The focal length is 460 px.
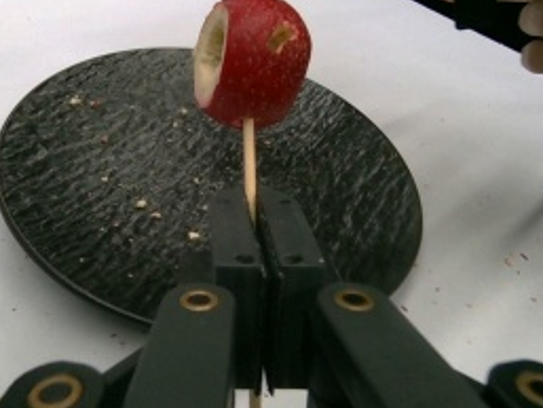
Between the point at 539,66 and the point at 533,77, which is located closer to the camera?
the point at 539,66

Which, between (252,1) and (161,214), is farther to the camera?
(161,214)

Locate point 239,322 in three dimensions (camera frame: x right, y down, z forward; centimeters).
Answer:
(-0.6, 2.1, 8.0)

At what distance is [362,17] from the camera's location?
1.573ft

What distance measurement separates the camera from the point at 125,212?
0.20m

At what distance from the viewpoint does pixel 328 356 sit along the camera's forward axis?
2.75 inches

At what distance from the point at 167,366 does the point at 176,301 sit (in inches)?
0.59

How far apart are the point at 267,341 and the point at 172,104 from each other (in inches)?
8.17

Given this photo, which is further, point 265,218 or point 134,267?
point 134,267

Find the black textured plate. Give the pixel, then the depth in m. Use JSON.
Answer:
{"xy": [115, 191], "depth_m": 0.206}

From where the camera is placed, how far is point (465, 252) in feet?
0.85

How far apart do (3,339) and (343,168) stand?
186 mm

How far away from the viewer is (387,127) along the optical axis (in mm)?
333

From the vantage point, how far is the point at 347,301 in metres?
0.08

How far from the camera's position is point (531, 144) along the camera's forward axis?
0.36m

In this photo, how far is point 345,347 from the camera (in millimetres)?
64

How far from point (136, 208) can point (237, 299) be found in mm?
136

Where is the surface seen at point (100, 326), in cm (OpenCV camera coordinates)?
(-6.7, 4.8, 17.0)
